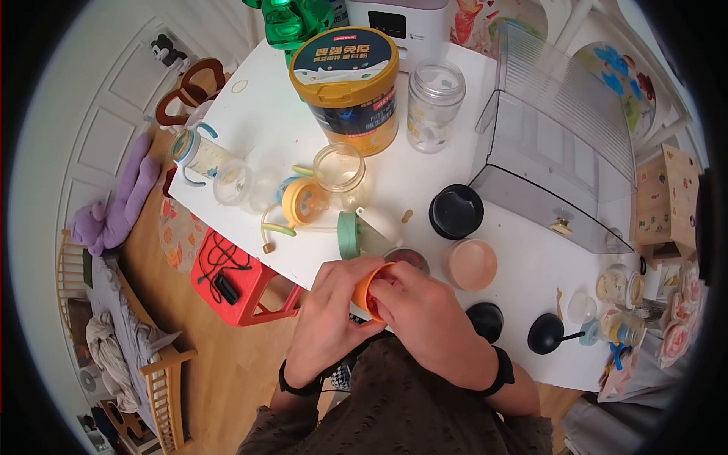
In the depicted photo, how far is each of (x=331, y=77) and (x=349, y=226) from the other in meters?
0.18

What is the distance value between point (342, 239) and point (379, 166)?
143 millimetres

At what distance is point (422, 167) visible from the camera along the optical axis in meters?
0.35

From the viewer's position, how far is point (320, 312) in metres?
0.21

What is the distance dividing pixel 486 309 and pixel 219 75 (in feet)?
4.54

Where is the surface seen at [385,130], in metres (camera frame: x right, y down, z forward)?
(0.035, -0.141, 0.315)

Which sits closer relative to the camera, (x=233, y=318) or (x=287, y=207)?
(x=287, y=207)

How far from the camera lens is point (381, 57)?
20.1 cm

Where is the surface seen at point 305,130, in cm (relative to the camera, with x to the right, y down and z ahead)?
(-10.2, -17.6, 38.8)

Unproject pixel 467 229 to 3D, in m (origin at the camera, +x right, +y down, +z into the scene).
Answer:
(0.155, 0.003, 0.315)

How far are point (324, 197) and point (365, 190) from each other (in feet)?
0.24

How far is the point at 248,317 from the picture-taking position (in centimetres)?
66.6

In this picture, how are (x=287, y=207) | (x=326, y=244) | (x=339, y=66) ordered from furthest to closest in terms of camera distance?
(x=326, y=244), (x=287, y=207), (x=339, y=66)

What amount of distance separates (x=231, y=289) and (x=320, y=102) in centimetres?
64.2

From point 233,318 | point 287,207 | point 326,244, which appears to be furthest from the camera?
point 233,318

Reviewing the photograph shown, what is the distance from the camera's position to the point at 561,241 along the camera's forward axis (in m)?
0.29

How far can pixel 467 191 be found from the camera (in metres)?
0.30

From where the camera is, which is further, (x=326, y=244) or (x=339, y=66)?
(x=326, y=244)

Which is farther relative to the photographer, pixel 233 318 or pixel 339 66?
pixel 233 318

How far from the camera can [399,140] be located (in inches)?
14.15

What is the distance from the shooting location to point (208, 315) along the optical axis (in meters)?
1.13

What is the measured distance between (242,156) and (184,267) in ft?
4.37

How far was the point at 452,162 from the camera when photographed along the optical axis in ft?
1.14
